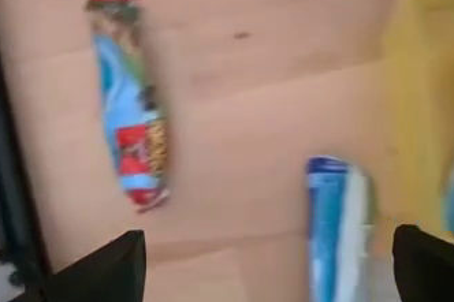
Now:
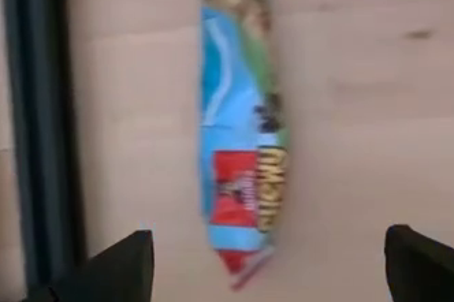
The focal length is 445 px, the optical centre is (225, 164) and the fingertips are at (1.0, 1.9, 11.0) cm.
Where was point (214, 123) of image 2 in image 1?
[112, 110]
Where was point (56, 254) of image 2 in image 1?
[17, 223]
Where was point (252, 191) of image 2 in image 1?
[144, 150]
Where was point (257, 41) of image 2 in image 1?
[131, 53]
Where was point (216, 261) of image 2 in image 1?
[128, 200]
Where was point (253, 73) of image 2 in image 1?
[133, 74]
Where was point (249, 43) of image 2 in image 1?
[126, 55]
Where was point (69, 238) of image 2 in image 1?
[24, 209]
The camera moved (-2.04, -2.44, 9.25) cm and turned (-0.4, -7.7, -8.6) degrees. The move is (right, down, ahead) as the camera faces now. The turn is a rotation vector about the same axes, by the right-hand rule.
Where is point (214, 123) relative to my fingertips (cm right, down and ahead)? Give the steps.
Match in image 1: (112, 110)
Lens distortion: small
With the camera's turn undone = (112, 110) rotated by (0.4, 7.7, 8.6) degrees = (183, 97)
Shift in x = 183 − 214 = -31 px
Pixels from centre = 183 − 225 = -42 px
Depth = (focal length × move right − pixels from centre × move ahead) ÷ shift = (445 × (-2.04) − (-42) × 9.25) ÷ (-31) = (-907.8 − (-388.5)) ÷ (-31) = -519.3 ÷ (-31) = 16.8 cm
Right of the camera = (x − centre x) × depth ÷ focal length = (214 − 225) × 16.8 ÷ 445 = -0.4 cm
Down from the camera = (y − centre y) × depth ÷ focal length = (123 − 164) × 16.8 ÷ 445 = -1.5 cm
From the fingertips = (right, down, depth) − fingertips = (-0.4, -1.5, 16.8) − (1.0, 1.9, 11.0) = (-1.4, -3.4, 5.8) cm
Between the fingers? no
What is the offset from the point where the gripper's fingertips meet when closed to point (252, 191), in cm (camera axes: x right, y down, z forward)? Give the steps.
Match in image 1: (144, 150)
Lens distortion: small
With the camera's turn undone = (144, 150) rotated by (0.4, 7.7, 8.6) degrees = (208, 140)
Shift in y = 140 − 191 = -51 px
Pixels from centre = 140 − 164 = -24 px
Depth = (focal length × move down − pixels from centre × move ahead) ÷ shift = (445 × (-2.44) − (-24) × 9.25) ÷ (-51) = (-1085.8 − (-222)) ÷ (-51) = -863.8 ÷ (-51) = 16.9 cm
Right of the camera = (x − centre x) × depth ÷ focal length = (252 − 225) × 16.9 ÷ 445 = 1.0 cm
Down from the camera = (y − centre y) × depth ÷ focal length = (191 − 164) × 16.9 ÷ 445 = 1.0 cm
From the fingertips = (right, down, depth) − fingertips = (1.0, 1.0, 16.9) − (1.0, 1.9, 11.0) = (0.0, -0.9, 5.9) cm
Between the fingers? no
